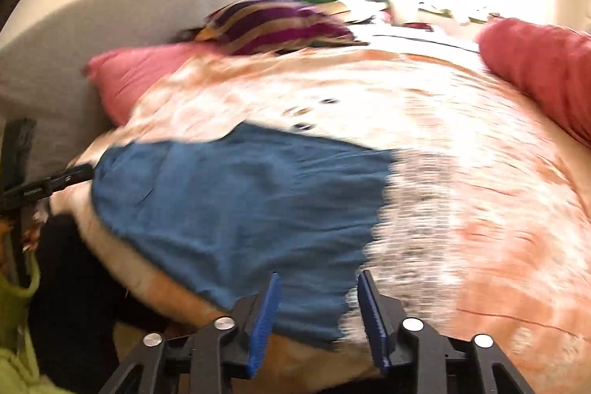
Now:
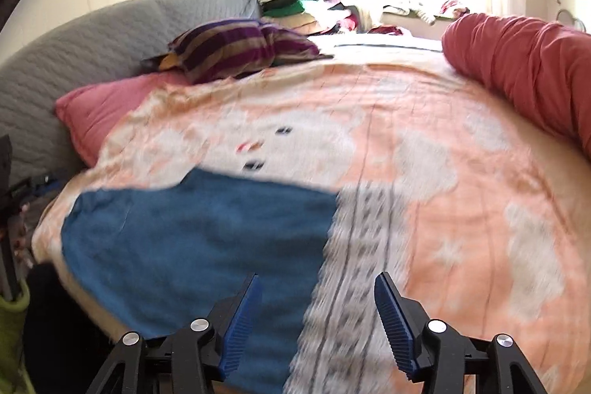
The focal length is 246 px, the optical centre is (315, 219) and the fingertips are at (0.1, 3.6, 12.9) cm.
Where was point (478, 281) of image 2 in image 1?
[516, 243]
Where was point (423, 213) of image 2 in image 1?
[466, 180]
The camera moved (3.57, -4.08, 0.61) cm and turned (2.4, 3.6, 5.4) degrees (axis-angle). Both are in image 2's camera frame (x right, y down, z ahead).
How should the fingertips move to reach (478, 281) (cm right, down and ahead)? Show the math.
In image 1: (516, 243)
Lens distortion: too large to triangulate
Depth ≈ 16.7 cm
Right of the camera ≈ 13.6 cm
Down from the camera ≈ 5.2 cm
Offset = (right, down, depth) - fingertips = (13.6, 5.2, 16.7) - (0.1, 3.6, 12.9) = (13.5, 1.6, 3.8) cm
Is that point where the fingertips would close? no
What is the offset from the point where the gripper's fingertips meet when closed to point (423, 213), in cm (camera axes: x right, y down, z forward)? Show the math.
In image 1: (466, 180)
Lens distortion: too large to triangulate
Depth ≈ 24.2 cm
Right of the camera ≈ 11.4 cm
Down from the camera ≈ -0.6 cm
Offset = (right, down, depth) - fingertips = (11.4, -0.6, 24.2) - (0.1, 3.6, 12.9) = (11.3, -4.2, 11.3) cm
Is that point where the fingertips would close? no
